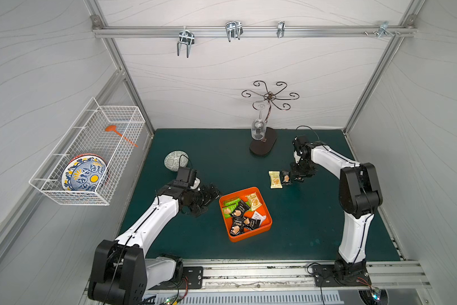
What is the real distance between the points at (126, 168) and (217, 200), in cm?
33.3
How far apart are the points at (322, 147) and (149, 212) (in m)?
0.566
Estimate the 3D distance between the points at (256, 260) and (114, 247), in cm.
56.0
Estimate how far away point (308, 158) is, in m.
0.752
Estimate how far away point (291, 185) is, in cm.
101.1
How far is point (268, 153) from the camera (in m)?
1.118
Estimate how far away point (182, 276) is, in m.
0.740
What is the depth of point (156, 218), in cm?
50.8
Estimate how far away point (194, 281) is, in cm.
74.0
